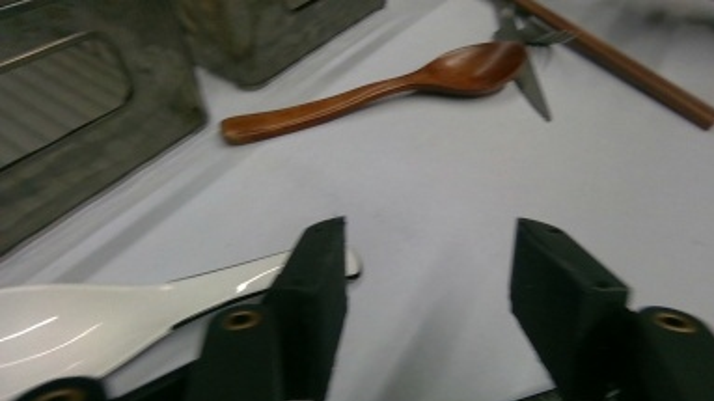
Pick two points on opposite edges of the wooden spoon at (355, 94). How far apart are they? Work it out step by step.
Actual size: about 17.1 cm
Opposite edges: (222, 122), (522, 61)
Apparent size = sqrt((522 - 222)^2 + (122 - 61)^2) = 306 px
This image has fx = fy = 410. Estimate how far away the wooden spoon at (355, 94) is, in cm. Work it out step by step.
Distance from the camera = focal length * actual size / apparent size = 410 * 17.1 / 306 = 22.9 cm
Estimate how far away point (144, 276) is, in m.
0.152
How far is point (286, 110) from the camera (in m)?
0.209
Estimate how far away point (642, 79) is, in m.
0.256
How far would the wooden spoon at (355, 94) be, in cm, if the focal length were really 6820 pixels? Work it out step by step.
Distance from the camera = focal length * actual size / apparent size = 6820 * 17.1 / 306 = 381.1 cm
